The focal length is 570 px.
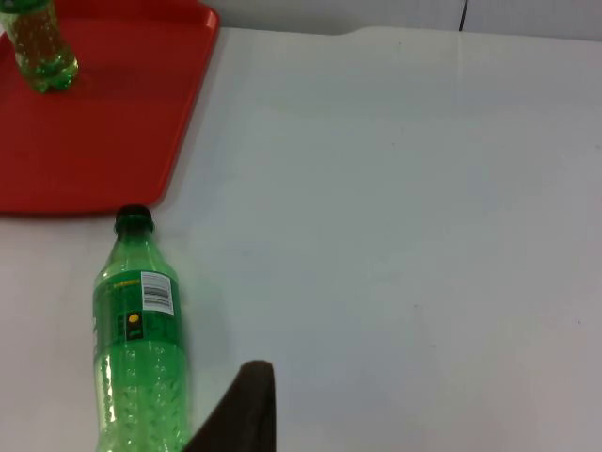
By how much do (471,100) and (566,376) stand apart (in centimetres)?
32.1

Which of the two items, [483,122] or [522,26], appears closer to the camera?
[483,122]

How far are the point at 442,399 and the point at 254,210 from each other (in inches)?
9.09

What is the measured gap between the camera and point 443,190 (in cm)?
53.5

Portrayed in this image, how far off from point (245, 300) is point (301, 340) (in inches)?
2.29

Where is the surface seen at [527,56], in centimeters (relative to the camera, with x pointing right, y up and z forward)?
(26.2, 21.4, 66.7)

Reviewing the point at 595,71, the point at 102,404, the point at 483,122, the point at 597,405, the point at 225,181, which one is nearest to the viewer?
the point at 102,404

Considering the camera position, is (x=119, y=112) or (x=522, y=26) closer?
(x=119, y=112)

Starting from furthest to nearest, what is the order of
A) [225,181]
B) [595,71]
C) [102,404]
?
[595,71] → [225,181] → [102,404]

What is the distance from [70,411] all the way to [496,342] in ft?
1.025

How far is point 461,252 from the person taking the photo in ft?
1.603

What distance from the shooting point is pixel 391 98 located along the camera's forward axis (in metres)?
0.623

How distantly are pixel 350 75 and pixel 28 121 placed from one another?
1.139 feet

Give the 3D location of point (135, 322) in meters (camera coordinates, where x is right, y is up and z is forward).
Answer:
(-0.109, -0.053, 0.383)

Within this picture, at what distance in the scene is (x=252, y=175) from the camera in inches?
21.68

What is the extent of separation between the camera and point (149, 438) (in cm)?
35.2

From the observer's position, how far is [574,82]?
2.085 feet

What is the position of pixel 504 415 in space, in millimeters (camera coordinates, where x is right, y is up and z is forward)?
(141, -119, 398)

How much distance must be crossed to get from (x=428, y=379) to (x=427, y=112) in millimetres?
306

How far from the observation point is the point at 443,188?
1.760 ft

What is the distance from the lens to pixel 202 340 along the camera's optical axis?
43.8cm

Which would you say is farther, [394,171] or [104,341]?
[394,171]

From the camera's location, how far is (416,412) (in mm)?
400
